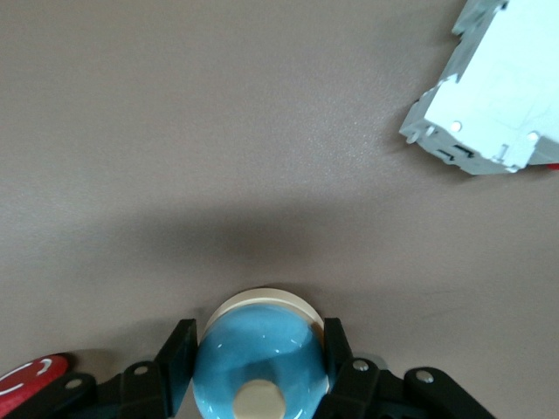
**Question:** From the camera's point of view, how much farther is the point at (65, 215) than the point at (488, 54)? Measure in cm. Answer in JSON.
**Answer:** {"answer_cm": 4.7}

**Question:** farther from camera: the blue bell at (258, 372) or the point at (280, 81)? Answer in JSON.
**Answer:** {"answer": "point at (280, 81)"}

**Question:** Give me the range from the camera to the point at (212, 134). Measure in cm. Answer in JSON.
**Answer:** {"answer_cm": 16.5}

**Question:** Which one is closer up, the point at (375, 165) or the point at (494, 24)? Answer in JSON.
**Answer:** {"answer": "point at (494, 24)"}

**Question:** So how far away from us is the point at (225, 95) in this picture? Measure in cm. Answer in JSON.
**Answer:** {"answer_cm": 16.3}

**Question:** Tell me the distance between the point at (375, 165) and the point at (212, 134). Measure in cm. Answer in JSON.
**Answer:** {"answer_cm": 8.0}

